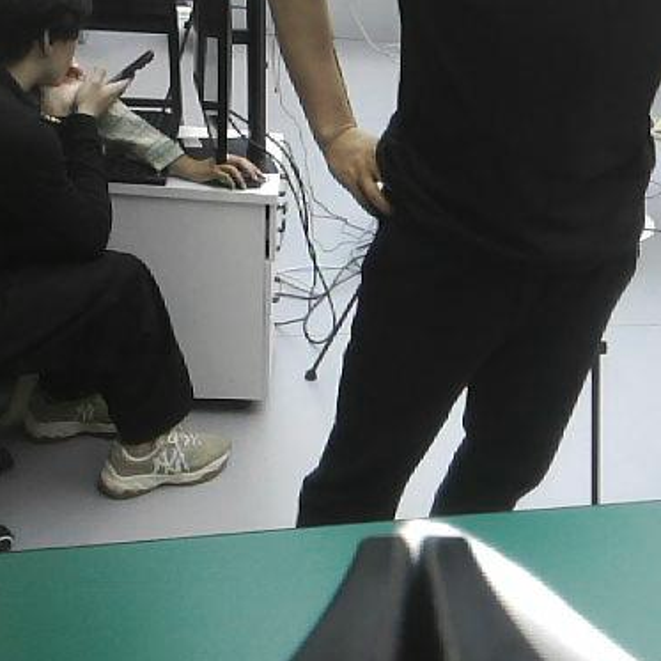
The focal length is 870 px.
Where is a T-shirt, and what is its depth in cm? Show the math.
Pixel: (516, 146)
Edges: (399, 103), (649, 131)
Apparent size = sqrt((649 - 399)**2 + (131 - 103)**2) = 252 px
Actual size ~ 31.2 cm
Depth = focal length * actual size / apparent size = 870 * 31.2 / 252 = 107.7 cm
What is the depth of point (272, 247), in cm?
205.1
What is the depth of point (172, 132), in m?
2.058
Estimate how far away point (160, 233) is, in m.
1.945
